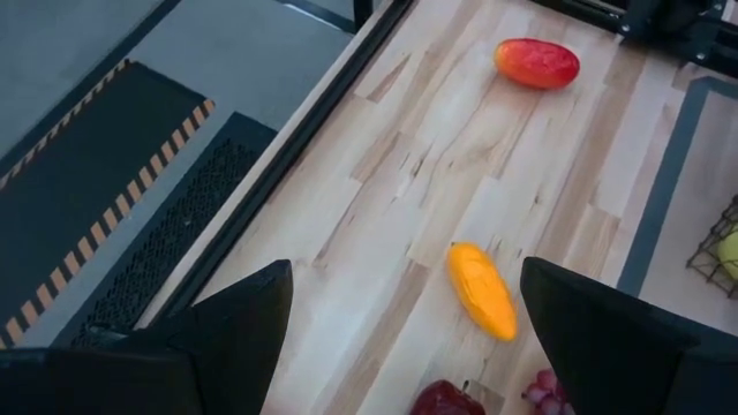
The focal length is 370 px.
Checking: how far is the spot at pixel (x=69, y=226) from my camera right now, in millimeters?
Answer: Around 1397 mm.
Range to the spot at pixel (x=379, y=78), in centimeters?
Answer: Around 55.4 cm.
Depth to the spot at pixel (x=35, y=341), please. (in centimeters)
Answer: Around 124.6 cm.
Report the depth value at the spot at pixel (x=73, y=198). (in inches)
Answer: Around 56.7 in.
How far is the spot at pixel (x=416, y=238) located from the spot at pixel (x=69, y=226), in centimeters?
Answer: Around 151.9 cm.
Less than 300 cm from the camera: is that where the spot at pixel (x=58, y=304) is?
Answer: Yes.
